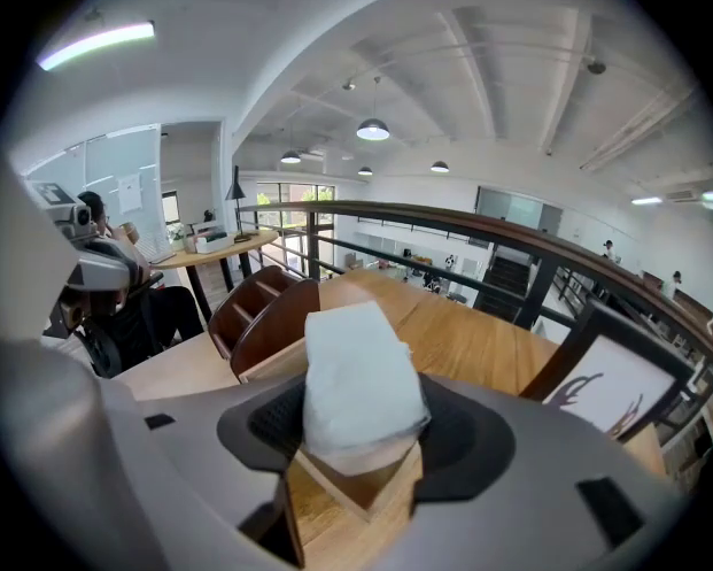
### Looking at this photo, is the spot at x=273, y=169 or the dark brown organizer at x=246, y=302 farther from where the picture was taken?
The spot at x=273, y=169

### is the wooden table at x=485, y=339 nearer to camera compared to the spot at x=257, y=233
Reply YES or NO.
YES

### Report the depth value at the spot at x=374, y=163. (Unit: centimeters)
Roughly 623.8 cm

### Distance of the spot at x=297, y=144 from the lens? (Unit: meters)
Roughly 4.526 m

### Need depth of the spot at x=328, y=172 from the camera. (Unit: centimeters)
Roughly 494.6 cm

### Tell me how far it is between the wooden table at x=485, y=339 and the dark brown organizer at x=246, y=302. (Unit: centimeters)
Roughly 47.6 cm

